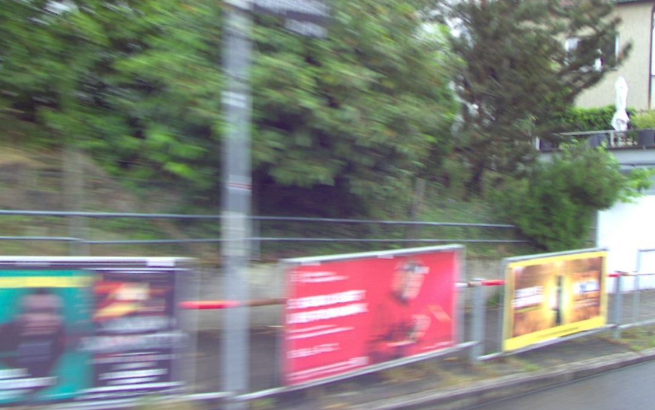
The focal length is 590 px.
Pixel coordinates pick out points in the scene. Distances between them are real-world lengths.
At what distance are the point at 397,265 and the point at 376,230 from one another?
10.2 feet

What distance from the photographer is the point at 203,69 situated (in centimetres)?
562

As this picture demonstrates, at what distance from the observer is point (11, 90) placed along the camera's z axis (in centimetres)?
652

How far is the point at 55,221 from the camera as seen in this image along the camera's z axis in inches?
215

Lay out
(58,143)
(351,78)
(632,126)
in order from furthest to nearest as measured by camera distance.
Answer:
(632,126), (58,143), (351,78)

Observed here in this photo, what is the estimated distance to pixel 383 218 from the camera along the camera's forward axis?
7945 mm

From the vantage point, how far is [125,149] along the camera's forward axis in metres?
7.00

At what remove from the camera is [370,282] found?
4.64 metres

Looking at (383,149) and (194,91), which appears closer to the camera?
(194,91)

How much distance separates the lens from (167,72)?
18.1 ft

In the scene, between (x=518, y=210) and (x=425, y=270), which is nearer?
(x=425, y=270)

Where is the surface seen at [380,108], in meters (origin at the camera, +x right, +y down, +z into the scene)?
(0.54, -0.96, 6.13)

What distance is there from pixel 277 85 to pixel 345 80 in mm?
647

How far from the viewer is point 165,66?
5444 mm

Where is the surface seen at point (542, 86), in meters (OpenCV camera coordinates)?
(3.22, -1.71, 9.01)

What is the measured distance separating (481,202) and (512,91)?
192 centimetres

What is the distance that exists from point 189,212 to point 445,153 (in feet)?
15.8

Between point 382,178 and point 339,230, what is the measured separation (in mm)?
863

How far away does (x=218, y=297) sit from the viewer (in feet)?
19.8

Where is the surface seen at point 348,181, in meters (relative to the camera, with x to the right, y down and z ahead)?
(0.23, -0.25, 6.42)

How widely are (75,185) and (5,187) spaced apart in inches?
39.9

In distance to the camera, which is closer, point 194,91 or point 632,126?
point 194,91

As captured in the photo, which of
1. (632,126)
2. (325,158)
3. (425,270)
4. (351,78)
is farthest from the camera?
(632,126)
